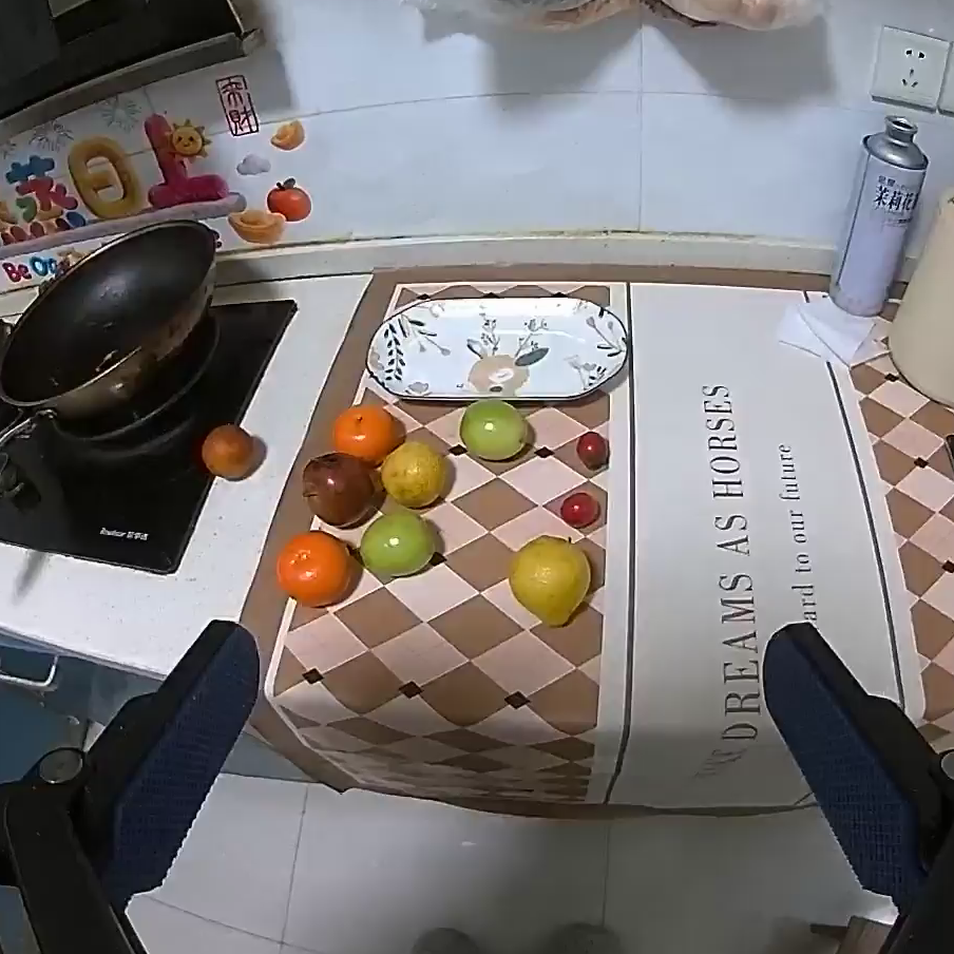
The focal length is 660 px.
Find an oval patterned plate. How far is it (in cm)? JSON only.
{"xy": [501, 350], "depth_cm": 70.9}
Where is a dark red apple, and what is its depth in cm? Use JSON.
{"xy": [339, 489], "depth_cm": 55.8}
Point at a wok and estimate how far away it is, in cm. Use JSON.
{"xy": [112, 330], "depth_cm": 72.7}
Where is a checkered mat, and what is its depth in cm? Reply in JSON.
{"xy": [428, 679], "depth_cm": 48.8}
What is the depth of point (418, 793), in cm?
67.3
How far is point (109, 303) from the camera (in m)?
0.733
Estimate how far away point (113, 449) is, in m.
0.657
